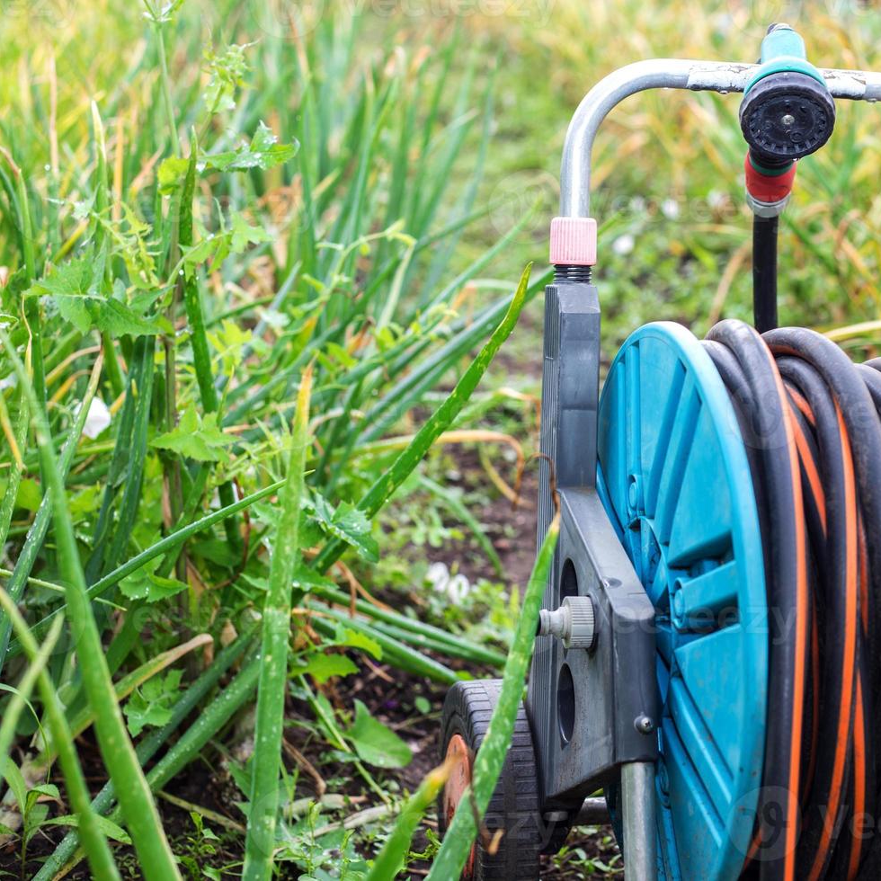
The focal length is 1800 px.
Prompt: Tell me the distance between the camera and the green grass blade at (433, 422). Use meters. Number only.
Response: 1.49

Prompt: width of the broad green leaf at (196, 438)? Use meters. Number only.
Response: 0.04

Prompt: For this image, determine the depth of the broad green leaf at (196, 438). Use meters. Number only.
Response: 1.55

